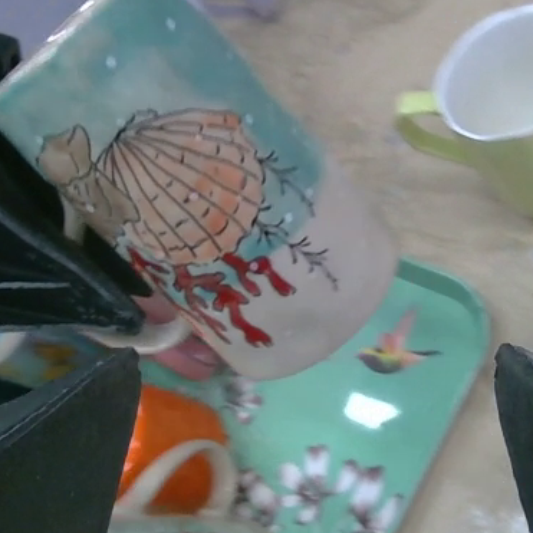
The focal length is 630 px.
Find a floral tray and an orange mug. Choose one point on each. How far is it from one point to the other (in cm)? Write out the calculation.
Floral tray: at (339, 427), depth ~ 41.2 cm
Orange mug: at (178, 420), depth ~ 41.9 cm
Gap across the image ~ 10.8 cm
Depth gap = 41.9 - 41.2 = 0.7 cm
Distance = sqrt(gap across the image**2 + depth gap**2) = sqrt(10.8**2 + 0.7**2) = 10.8 cm
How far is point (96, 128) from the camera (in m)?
0.186
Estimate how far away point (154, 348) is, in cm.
28.1
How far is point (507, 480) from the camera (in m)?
0.351
